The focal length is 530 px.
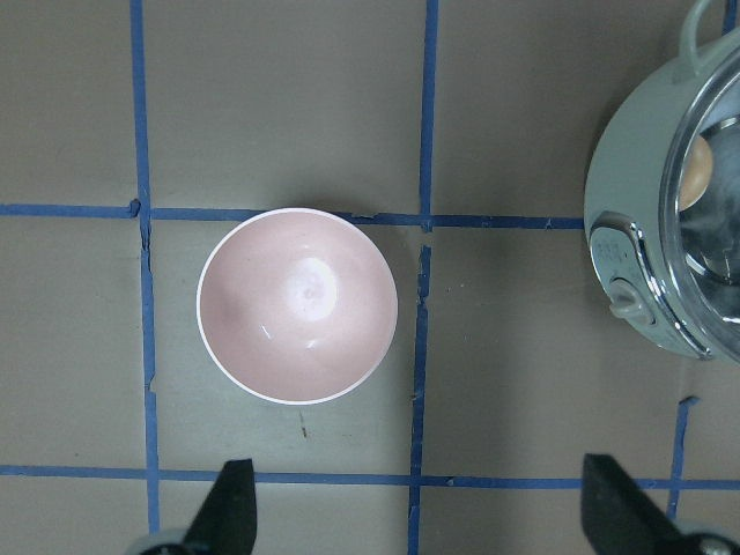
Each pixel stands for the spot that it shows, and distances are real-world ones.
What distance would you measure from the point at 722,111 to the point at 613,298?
16.5 cm

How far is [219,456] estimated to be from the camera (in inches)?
19.16

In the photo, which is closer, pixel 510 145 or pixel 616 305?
pixel 616 305

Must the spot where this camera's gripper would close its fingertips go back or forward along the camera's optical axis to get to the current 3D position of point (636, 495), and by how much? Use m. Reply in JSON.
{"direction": "back", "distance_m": 0.039}

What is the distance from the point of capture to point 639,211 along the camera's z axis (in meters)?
0.344

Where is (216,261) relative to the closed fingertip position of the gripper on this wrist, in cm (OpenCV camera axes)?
(-13.1, -6.9, 24.4)

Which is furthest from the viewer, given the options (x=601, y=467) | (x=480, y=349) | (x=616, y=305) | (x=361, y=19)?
(x=480, y=349)

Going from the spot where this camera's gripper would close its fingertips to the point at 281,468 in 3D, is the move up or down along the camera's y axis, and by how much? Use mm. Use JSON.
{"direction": "down", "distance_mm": 117}

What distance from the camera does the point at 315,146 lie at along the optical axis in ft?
1.472

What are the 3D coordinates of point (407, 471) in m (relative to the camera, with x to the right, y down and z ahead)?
(0.030, 0.178, 0.489)

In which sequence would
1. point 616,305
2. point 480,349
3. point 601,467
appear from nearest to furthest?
point 601,467
point 616,305
point 480,349

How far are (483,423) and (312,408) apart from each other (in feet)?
0.508

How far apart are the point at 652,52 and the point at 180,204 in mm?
412

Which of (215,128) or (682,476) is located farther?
(682,476)

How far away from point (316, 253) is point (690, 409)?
1.193ft

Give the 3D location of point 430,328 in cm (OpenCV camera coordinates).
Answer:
(4.9, 4.6, 47.1)

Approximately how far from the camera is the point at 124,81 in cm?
44.0

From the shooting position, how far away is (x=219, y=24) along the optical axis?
43.4 centimetres

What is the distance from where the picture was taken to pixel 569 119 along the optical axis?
0.446 metres

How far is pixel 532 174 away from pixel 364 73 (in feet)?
0.535

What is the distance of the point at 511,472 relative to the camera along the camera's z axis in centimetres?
48.9

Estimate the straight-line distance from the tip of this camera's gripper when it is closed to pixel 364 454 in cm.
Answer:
34.3

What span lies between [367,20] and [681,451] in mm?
469

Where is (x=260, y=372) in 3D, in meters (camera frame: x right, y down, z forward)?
(-0.091, 0.077, 0.426)

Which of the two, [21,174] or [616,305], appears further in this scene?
[21,174]

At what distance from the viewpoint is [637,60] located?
1.440 ft

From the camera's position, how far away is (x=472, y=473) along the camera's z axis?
48.9 centimetres
